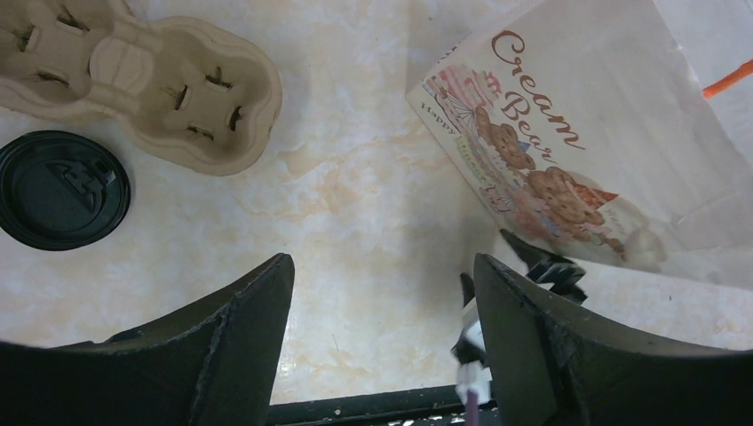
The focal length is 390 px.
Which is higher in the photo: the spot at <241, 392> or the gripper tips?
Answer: The gripper tips are higher in the photo.
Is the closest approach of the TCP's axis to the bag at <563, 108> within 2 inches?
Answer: No
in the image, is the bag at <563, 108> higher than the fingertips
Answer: Yes.
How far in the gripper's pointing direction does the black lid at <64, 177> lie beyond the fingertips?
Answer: Approximately 5.3 inches.
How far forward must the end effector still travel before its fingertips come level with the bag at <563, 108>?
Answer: It's 4.2 inches.
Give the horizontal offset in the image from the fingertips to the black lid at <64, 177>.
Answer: Should be 10.1 inches left.
